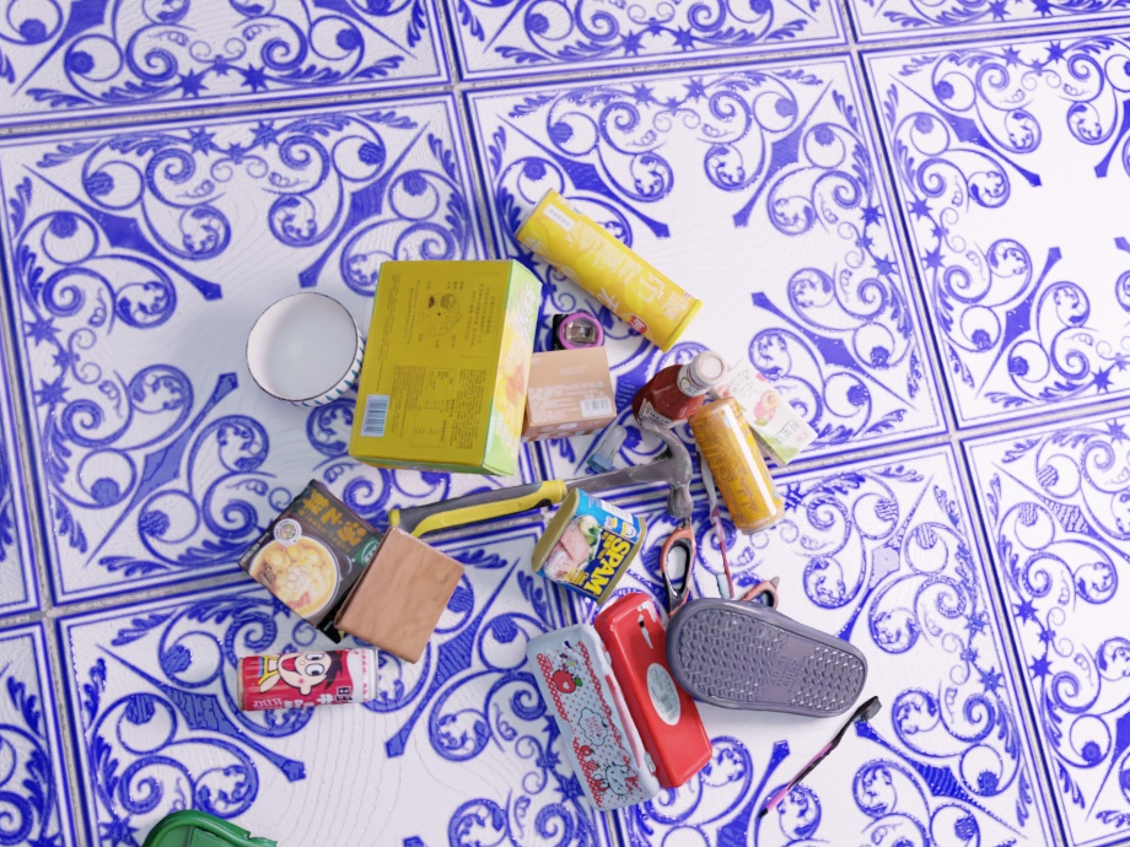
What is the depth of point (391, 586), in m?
1.12
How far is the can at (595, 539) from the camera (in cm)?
116.8
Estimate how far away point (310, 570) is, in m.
1.11
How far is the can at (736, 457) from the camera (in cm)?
122.9
